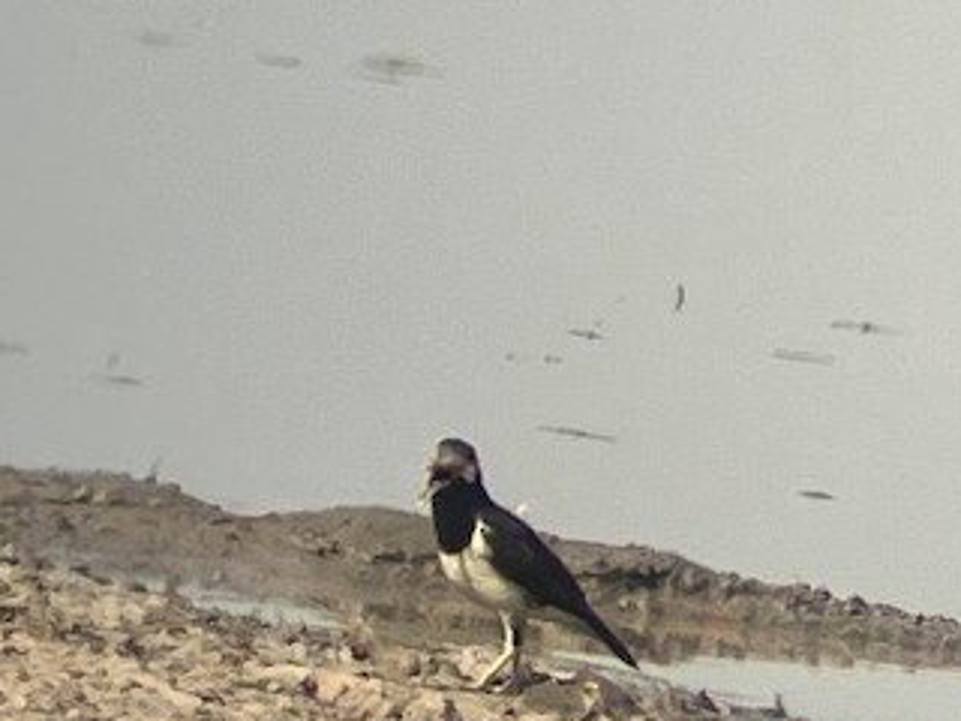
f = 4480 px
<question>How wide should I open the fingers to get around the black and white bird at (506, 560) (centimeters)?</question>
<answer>5.9 centimeters</answer>
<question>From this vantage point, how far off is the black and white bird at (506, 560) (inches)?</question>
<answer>111.1 inches</answer>
